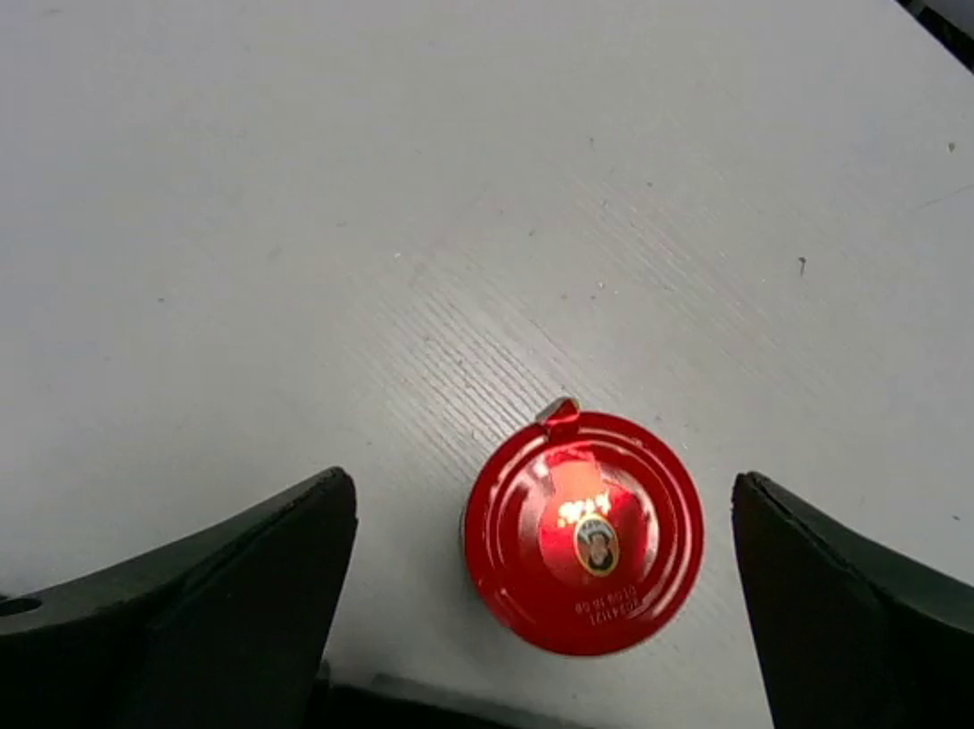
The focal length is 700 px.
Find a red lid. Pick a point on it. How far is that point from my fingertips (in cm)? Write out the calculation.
Where the fingertips would meet: pixel (542, 487), depth ≈ 14.9 cm
Red lid: pixel (581, 515), depth ≈ 18.7 cm
Ahead = object depth − fingertip depth = 18.7 − 14.9 = 3.8 cm
Right of the fingertips ≈ 0.9 cm
Down from the fingertips ≈ 1.2 cm
Distance = √(ahead² + right² + down²) = √(3.8² + 0.9² + 1.2²) = 4.1 cm
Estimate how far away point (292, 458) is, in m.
0.306
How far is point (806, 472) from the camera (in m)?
0.345
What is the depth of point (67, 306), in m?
0.301
